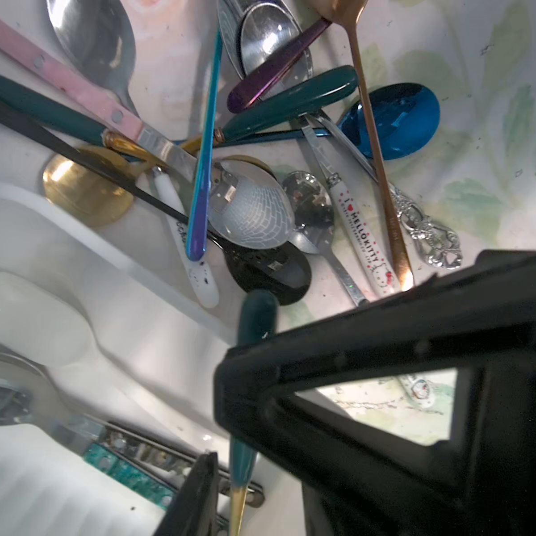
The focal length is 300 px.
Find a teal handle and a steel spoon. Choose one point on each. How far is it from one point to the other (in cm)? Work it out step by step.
Teal handle: at (330, 86), depth ≈ 16.7 cm
Steel spoon: at (92, 27), depth ≈ 16.3 cm
Gap across the image ≈ 13.3 cm
Depth gap = 16.7 - 16.3 = 0.4 cm
Total distance = √(gap across the image² + depth gap²) = √(13.3² + 0.4²) = 13.3 cm
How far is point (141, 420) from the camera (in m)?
0.191
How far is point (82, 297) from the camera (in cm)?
17.9
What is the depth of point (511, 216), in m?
0.211
